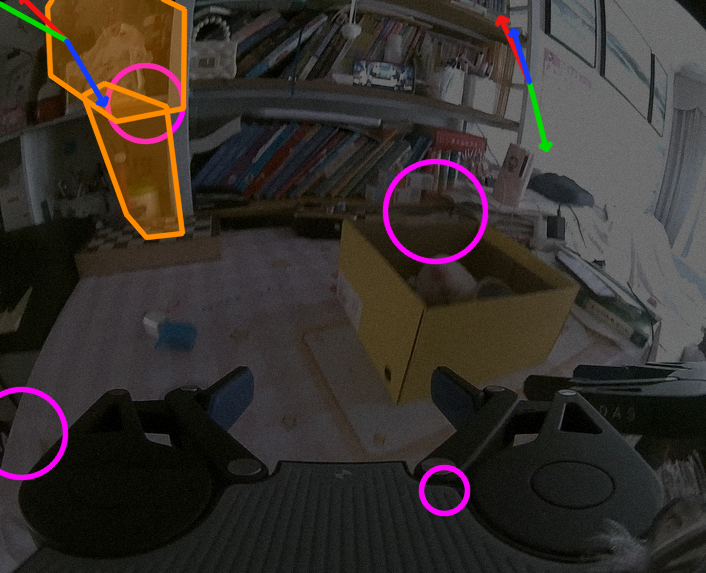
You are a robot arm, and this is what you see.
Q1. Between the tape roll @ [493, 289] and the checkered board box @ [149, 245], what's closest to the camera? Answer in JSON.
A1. {"result": "tape roll"}

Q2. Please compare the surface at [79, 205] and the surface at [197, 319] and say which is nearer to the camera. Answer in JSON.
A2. {"result": "surface at [197, 319]"}

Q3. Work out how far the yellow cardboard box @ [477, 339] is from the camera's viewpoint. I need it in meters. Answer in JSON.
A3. {"result_m": 0.297}

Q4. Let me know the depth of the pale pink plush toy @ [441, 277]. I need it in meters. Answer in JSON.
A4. {"result_m": 0.426}

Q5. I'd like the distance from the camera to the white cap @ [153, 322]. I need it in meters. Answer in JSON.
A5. {"result_m": 0.356}

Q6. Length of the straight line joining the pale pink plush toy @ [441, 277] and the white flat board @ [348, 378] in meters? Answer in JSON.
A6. {"result_m": 0.187}

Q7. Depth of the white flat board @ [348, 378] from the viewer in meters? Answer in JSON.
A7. {"result_m": 0.347}

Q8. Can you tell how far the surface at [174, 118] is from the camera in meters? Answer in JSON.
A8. {"result_m": 0.522}

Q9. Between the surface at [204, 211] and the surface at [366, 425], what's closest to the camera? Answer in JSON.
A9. {"result": "surface at [366, 425]"}

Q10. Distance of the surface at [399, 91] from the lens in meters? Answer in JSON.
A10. {"result_m": 0.678}

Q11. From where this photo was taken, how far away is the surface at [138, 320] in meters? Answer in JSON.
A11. {"result_m": 0.392}

